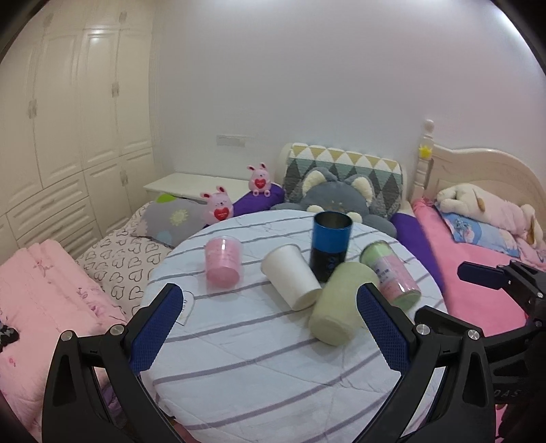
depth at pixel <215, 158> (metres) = 1.551
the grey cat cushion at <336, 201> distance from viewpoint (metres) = 0.946
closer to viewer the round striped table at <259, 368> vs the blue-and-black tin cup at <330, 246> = round striped table
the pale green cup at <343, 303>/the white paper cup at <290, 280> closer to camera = pale green cup
